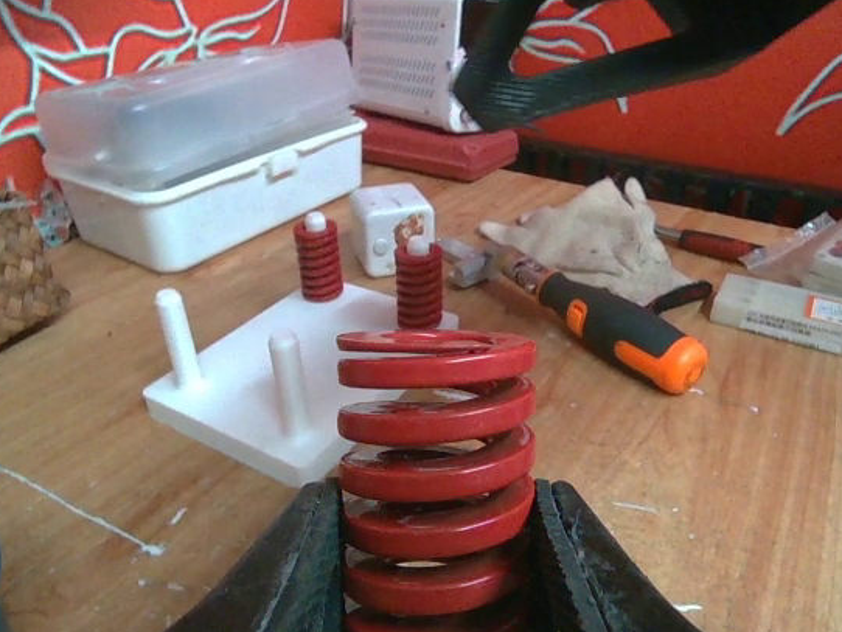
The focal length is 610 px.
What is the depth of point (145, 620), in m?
0.24
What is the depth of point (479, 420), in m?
0.08
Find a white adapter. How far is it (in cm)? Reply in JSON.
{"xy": [412, 33], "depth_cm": 67.0}
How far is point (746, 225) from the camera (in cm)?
56.6
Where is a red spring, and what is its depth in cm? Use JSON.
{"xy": [316, 235], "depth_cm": 39.8}
